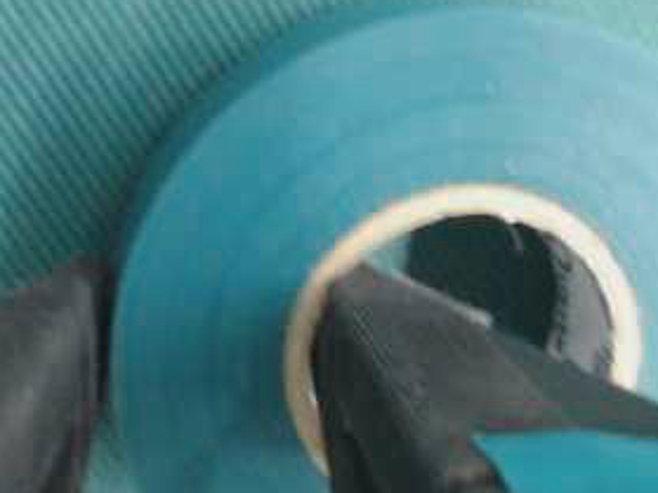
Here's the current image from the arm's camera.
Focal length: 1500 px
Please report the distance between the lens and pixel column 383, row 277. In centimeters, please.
15.3 centimeters
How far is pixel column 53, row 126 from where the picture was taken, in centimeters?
15.8 centimeters
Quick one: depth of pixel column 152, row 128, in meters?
0.161 meters
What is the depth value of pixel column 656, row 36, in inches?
6.9 inches
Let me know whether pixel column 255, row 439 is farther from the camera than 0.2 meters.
no
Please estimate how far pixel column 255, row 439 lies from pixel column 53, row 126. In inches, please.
1.6 inches
